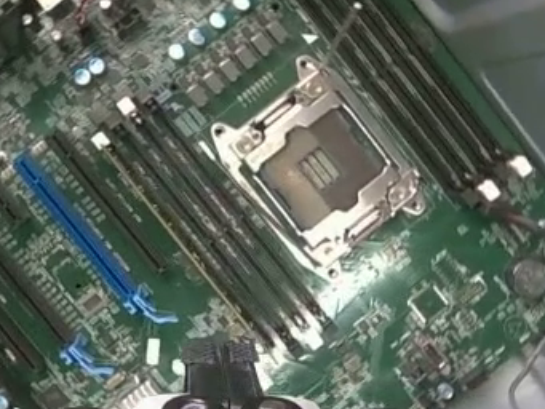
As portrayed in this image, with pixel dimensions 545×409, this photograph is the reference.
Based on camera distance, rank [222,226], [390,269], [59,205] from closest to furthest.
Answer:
[59,205]
[222,226]
[390,269]

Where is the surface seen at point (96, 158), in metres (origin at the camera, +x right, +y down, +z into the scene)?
(-0.089, -0.023, 0.312)

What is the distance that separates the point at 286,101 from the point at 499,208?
0.116 meters

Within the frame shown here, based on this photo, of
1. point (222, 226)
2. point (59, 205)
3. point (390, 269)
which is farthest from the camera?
point (390, 269)

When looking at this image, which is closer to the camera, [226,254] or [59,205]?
[59,205]

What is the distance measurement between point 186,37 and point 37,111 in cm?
8.5

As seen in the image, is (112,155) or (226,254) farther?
(226,254)

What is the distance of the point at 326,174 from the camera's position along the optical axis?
1.093ft

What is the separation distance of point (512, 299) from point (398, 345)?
0.065 meters

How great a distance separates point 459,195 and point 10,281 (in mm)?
231

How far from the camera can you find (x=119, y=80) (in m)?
0.310

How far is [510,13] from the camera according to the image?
0.908 ft

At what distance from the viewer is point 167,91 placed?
314mm

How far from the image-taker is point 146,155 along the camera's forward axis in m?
0.311

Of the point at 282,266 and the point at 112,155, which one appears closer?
the point at 112,155

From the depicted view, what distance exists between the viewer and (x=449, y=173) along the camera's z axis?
0.342 m

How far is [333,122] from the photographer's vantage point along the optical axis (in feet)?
1.077

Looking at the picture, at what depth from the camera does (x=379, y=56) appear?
326mm

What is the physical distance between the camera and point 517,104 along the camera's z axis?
1.074 ft

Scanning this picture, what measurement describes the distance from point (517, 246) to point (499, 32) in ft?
0.394

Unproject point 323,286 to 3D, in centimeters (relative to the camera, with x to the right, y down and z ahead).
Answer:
(2.6, 4.2, 34.0)

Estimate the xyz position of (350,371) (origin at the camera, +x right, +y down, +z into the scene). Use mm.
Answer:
(40, 87, 347)

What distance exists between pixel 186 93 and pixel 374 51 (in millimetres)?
98
